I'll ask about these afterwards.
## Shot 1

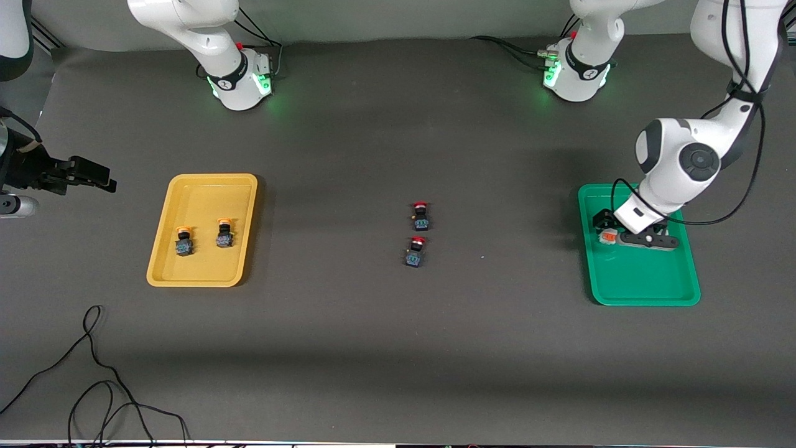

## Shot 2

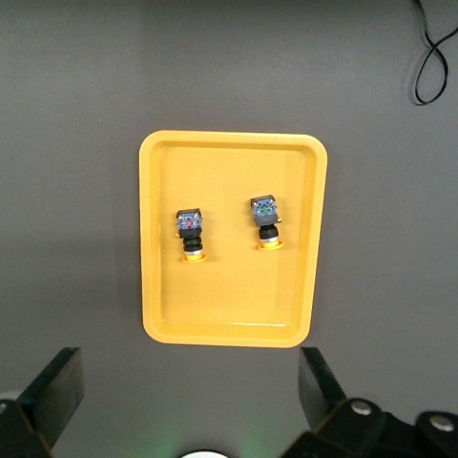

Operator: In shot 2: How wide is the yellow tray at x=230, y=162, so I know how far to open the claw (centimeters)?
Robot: Approx. 26.8 cm.
